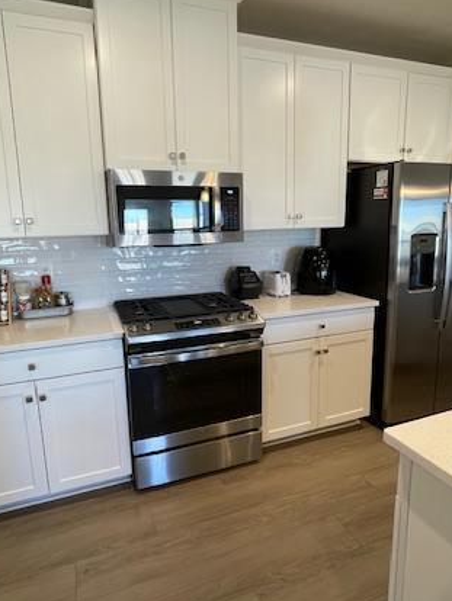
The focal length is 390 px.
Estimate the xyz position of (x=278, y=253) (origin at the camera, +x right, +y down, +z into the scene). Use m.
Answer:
(0.39, -0.37, 2.99)

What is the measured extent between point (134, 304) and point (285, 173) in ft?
4.25

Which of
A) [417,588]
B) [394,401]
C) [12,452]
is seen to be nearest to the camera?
[417,588]

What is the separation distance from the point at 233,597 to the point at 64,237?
2021 millimetres

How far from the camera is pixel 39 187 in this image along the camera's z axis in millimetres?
1994

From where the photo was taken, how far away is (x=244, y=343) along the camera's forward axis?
7.20 feet

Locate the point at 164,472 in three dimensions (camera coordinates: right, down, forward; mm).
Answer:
(-343, 951, 2166)

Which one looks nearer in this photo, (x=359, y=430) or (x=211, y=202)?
(x=211, y=202)

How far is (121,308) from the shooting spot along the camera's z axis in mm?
2352

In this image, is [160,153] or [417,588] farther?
[160,153]

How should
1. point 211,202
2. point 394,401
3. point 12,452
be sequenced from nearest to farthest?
point 12,452 < point 211,202 < point 394,401

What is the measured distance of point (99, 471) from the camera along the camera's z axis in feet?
6.80

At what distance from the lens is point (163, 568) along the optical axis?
67.2 inches

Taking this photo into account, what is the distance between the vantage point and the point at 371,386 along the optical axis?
2773 mm

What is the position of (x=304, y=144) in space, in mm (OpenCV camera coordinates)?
(510, -1030, 2553)

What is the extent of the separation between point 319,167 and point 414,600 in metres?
2.31

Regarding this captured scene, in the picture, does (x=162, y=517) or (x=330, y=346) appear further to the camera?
(x=330, y=346)

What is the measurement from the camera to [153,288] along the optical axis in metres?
2.65

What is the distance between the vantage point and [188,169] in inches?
85.7

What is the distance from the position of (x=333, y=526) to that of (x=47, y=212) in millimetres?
2156

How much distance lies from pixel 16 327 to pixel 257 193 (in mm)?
1631

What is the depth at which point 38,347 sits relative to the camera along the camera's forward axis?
1.83 metres

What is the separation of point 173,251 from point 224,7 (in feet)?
4.70
